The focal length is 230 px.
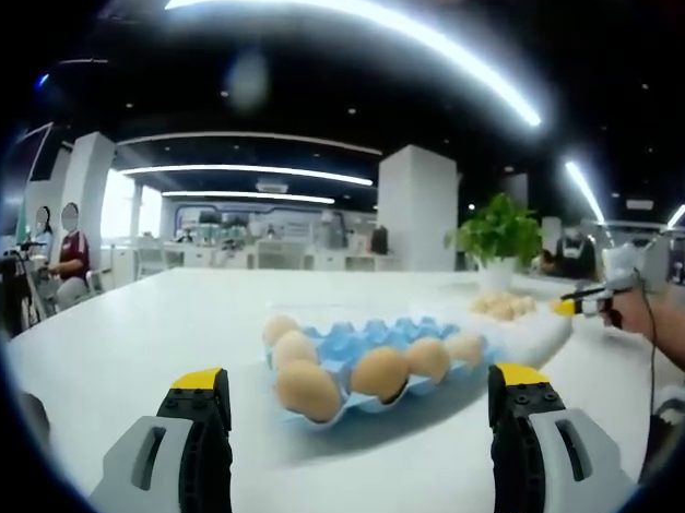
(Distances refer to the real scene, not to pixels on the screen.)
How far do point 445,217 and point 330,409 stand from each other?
3792 millimetres

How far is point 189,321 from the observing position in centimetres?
31.3

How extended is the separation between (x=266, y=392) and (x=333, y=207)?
18.964ft

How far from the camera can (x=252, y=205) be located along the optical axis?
5404 millimetres

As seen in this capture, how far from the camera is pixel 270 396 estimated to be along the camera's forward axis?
16.9 centimetres

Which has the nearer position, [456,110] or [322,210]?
[456,110]

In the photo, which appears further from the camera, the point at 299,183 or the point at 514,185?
the point at 299,183

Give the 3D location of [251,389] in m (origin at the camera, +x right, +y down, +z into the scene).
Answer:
(-0.085, 0.120, 0.176)

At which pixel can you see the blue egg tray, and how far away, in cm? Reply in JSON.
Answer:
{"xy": [342, 344], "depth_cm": 22.2}

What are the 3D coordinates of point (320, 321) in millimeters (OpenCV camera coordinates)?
(-39, 113, 391)

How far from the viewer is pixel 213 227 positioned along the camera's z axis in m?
5.20

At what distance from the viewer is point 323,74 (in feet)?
6.58

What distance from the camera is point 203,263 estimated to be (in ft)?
7.62

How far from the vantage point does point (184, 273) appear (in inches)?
30.13

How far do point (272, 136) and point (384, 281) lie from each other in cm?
356.8

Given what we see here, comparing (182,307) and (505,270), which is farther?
(505,270)

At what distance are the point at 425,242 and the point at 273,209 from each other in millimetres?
3811

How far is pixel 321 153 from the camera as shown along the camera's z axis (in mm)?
4123
